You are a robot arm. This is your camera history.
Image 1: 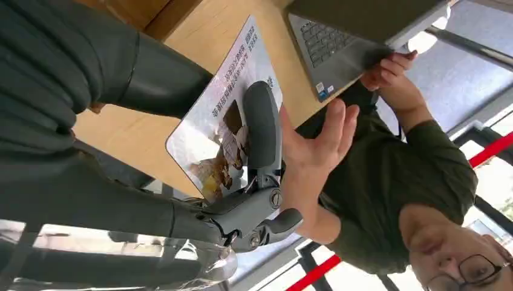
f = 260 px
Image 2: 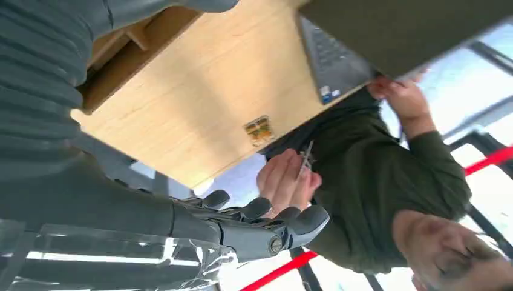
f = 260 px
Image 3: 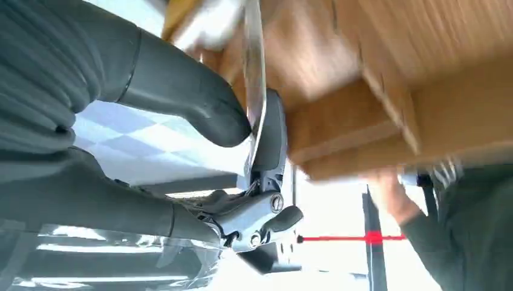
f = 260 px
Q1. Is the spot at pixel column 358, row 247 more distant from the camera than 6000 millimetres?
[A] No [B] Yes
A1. [A] No

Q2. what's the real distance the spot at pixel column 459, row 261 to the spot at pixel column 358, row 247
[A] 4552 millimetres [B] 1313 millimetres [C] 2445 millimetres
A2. [C] 2445 millimetres

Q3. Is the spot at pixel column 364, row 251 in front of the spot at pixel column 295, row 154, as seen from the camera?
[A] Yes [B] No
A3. [B] No

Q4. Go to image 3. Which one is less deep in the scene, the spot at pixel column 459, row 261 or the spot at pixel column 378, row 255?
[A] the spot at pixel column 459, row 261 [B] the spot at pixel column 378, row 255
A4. [A] the spot at pixel column 459, row 261

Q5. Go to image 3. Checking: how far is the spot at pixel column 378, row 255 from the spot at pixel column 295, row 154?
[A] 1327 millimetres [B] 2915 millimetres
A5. [B] 2915 millimetres

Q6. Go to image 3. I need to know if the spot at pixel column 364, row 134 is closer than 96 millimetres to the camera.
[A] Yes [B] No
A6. [B] No

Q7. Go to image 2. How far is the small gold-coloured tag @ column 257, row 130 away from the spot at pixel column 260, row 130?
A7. 5 millimetres

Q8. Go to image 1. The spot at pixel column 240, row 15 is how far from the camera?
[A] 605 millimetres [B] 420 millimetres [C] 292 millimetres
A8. [B] 420 millimetres

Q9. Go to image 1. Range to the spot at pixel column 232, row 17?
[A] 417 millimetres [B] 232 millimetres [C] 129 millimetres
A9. [A] 417 millimetres

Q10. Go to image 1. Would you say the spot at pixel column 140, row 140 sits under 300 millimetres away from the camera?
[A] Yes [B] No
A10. [B] No

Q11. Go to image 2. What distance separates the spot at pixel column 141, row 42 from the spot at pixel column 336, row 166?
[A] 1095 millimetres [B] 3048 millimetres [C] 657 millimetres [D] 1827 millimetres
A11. [C] 657 millimetres

